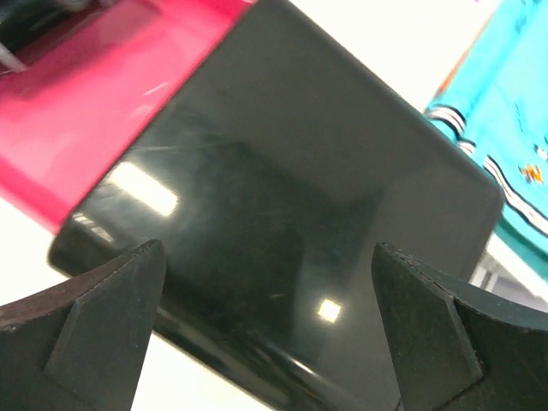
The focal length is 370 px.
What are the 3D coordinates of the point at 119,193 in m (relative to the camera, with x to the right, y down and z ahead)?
(-0.067, -0.005, 0.161)

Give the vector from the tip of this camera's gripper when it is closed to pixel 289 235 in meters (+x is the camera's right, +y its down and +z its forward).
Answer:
(0.010, -0.004, 0.031)

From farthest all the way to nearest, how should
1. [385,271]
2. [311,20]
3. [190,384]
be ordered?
[190,384], [311,20], [385,271]

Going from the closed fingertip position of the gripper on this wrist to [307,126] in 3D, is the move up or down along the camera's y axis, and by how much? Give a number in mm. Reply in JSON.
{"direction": "up", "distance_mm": 59}

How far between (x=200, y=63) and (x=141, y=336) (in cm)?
12.7

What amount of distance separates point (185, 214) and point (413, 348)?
0.107 metres

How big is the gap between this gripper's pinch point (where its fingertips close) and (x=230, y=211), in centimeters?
3.4

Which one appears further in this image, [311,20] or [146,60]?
[146,60]

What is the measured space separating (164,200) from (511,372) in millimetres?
140

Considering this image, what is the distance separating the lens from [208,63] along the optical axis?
0.591 feet

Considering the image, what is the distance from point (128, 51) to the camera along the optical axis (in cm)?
24.1

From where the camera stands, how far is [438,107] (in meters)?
0.321

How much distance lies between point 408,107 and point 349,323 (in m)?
0.125

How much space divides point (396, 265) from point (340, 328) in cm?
7.2

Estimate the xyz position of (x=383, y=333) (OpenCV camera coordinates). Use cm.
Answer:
(5.5, 6.5, 18.8)

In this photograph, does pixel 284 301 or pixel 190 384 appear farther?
pixel 190 384

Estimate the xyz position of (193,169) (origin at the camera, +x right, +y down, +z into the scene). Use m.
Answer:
(-0.037, -0.017, 0.171)

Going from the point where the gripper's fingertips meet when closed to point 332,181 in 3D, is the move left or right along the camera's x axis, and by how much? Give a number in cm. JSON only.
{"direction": "right", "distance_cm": 3.2}

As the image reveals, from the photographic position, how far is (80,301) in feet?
0.279

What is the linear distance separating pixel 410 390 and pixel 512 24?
36.6 cm

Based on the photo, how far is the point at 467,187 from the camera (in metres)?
0.216

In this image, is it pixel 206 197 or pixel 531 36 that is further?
pixel 531 36

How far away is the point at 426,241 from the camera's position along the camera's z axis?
203 millimetres

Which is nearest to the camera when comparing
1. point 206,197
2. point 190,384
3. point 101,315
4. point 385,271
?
point 101,315

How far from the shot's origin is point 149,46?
0.243 meters

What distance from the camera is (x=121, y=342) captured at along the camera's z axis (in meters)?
0.106

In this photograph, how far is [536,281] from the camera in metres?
0.330
